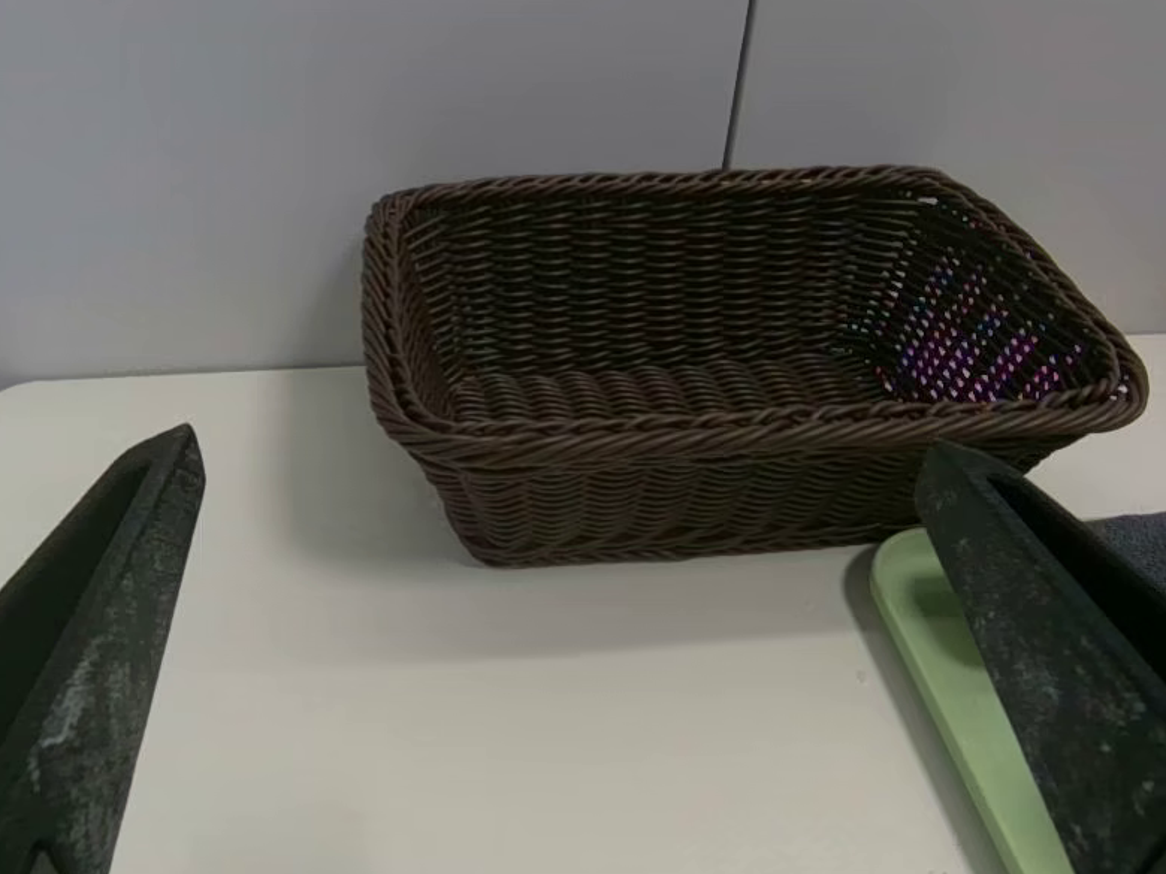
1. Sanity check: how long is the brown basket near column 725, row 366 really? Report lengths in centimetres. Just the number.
29.5
